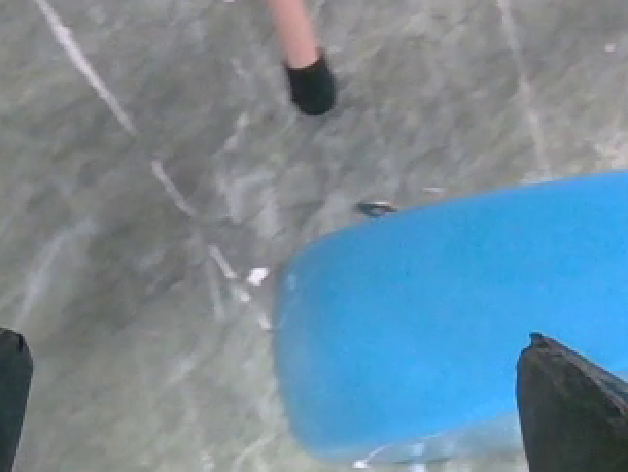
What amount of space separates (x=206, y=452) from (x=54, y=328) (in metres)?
0.076

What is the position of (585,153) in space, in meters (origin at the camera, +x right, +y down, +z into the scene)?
(0.124, -0.037, 0.406)

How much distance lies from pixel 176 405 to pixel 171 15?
163 mm

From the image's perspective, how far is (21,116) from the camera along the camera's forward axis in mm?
355

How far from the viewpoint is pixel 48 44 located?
0.364 metres

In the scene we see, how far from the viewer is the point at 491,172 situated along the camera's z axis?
39.4cm

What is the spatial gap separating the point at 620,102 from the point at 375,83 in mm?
119

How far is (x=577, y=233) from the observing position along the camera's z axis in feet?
0.643

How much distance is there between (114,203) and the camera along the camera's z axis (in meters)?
0.356

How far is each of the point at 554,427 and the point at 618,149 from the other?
311mm

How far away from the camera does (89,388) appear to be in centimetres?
33.9

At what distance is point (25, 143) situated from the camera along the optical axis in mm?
353

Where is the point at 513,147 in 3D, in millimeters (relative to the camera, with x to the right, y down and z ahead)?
(89, -40, 399)

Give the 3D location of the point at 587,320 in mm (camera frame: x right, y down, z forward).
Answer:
(59, 18, 193)

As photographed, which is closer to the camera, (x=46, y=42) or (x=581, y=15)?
(x=46, y=42)

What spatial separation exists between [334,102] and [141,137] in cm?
8.2

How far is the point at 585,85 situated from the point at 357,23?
4.38 inches

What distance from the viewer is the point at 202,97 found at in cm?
37.3

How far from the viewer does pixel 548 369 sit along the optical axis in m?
0.131
